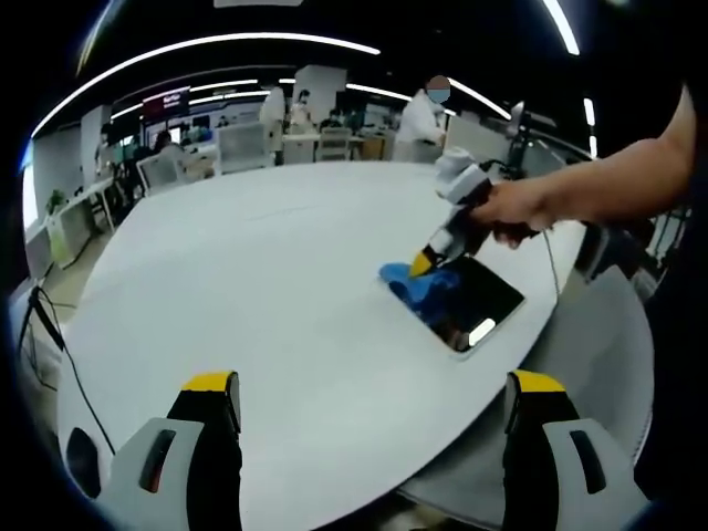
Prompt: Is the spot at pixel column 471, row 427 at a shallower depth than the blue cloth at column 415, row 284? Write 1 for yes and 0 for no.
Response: 1

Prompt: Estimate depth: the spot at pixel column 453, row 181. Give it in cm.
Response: 28.9

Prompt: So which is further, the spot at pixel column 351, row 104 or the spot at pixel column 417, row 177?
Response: spot at pixel column 351, row 104

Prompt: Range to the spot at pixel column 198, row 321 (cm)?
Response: 26.4

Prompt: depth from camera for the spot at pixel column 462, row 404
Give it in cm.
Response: 21.3

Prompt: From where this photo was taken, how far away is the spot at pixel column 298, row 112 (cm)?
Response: 376.9

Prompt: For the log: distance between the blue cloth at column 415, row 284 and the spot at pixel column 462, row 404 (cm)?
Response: 18.7

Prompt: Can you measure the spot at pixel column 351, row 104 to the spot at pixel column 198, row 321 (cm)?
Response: 470.0

